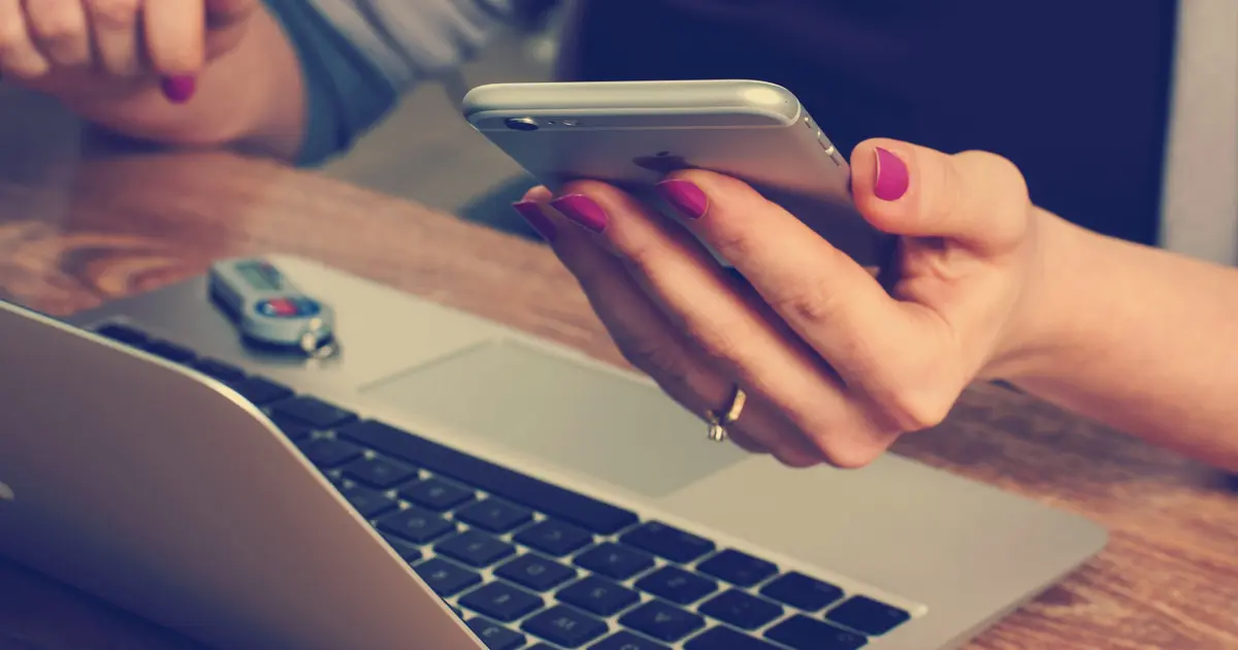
how far apart the space bar key at (490, 477) and the laptop trackpad at (563, 415)
(Unit: cm)
Answer:
5.8
If you measured the laptop trackpad with a tape, what would you get along its longest side? (Unit: cm)
Answer:
10.4
distance from camera to the laptop trackpad? (Unit: cm)
Answer:
57.9
